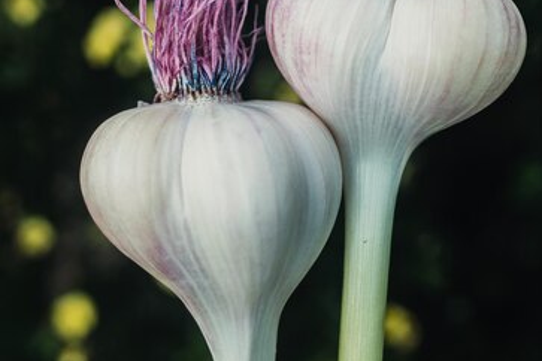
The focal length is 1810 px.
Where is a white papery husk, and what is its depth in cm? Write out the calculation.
Location: (390, 48)
Edge pixels: (268, 30), (518, 66)
Size in the image = sqrt((518 - 268)**2 + (66 - 30)**2) = 253 px
Physical size ~ 5.2 cm
Distance from the camera = focal length * physical size / size in the image = 1810 * 5.2 / 253 = 37.2 cm
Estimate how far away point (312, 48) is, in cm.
37.1
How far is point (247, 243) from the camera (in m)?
0.356
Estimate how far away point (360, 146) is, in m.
0.381
